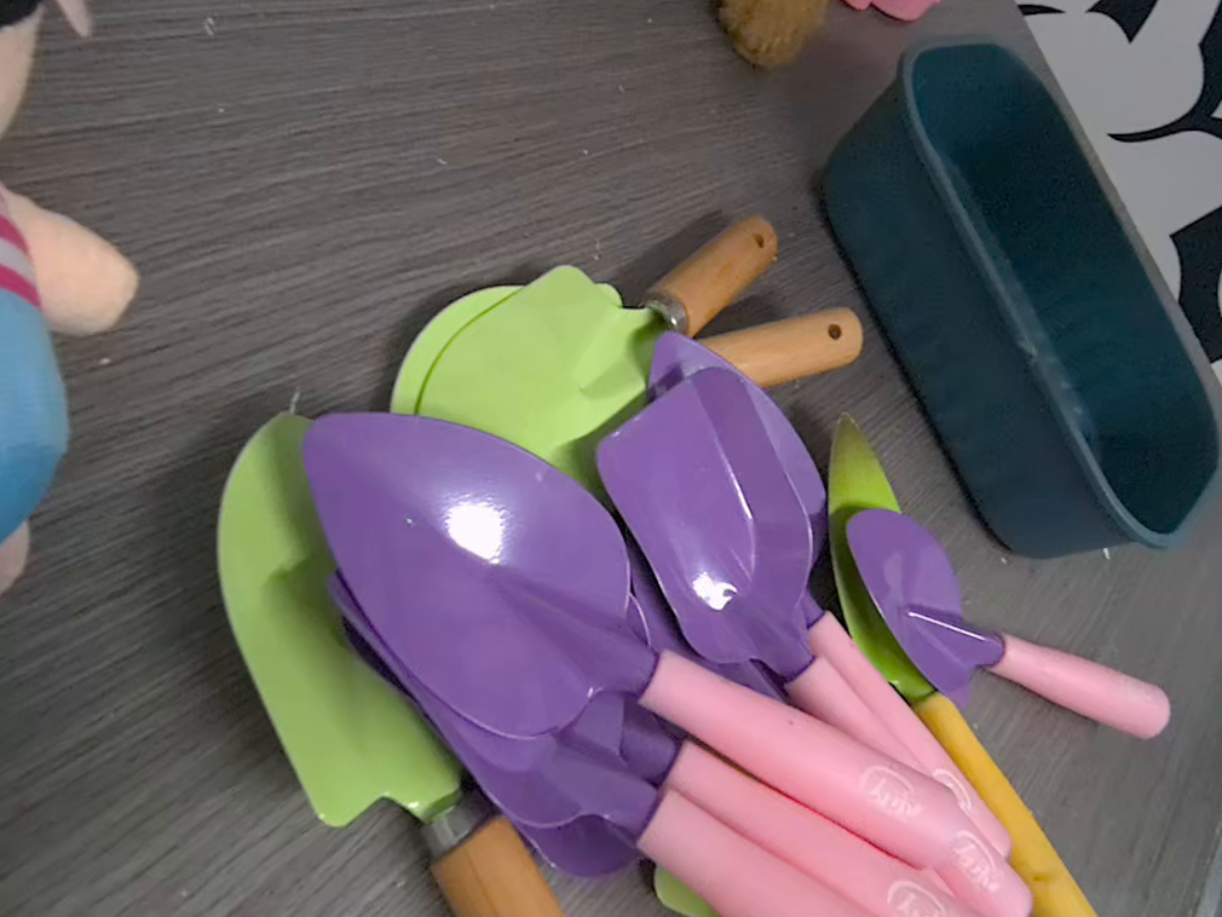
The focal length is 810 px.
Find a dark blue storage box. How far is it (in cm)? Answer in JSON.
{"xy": [963, 247], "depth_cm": 33.0}
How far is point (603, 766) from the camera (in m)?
0.22
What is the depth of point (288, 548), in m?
0.20
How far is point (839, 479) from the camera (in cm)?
31.8
